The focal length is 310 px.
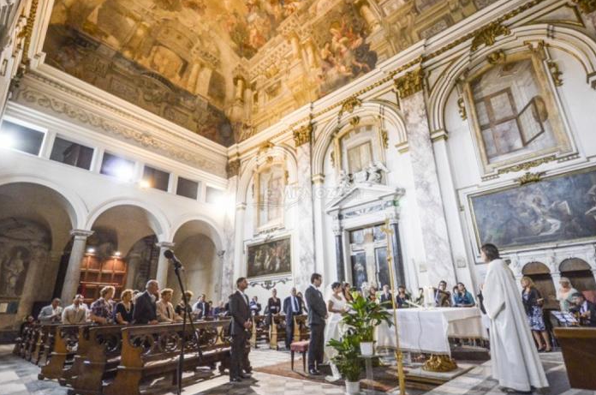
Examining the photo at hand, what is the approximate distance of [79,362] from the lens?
4.46 m

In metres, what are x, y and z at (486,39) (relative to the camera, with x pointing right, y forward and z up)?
(5.31, 8.48, 4.43)

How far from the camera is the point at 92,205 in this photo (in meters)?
10.4

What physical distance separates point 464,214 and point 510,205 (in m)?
1.06

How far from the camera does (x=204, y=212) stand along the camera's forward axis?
13983 millimetres

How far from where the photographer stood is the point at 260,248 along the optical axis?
42.4ft

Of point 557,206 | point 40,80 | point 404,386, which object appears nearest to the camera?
point 404,386

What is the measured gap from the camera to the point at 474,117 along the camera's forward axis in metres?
8.45

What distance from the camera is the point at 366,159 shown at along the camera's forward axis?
35.3 ft

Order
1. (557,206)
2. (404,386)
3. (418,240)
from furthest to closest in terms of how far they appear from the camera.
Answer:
(418,240) → (557,206) → (404,386)

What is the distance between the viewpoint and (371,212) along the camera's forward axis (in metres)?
9.93

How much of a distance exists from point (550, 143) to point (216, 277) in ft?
43.8

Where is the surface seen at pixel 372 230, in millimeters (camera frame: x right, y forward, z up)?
(2469, 10143, -1077)

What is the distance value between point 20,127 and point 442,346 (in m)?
12.5

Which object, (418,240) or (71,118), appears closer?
(418,240)

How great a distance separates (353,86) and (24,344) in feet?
39.9

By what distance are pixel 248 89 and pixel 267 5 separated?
3.79 metres

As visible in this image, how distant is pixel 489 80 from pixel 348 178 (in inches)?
198

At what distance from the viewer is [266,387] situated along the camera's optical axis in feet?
13.8

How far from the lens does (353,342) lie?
385cm

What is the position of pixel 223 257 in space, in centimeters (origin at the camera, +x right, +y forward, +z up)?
(-334, 1407, -271)

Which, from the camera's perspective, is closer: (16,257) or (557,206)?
(557,206)

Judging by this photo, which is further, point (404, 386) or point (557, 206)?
point (557, 206)
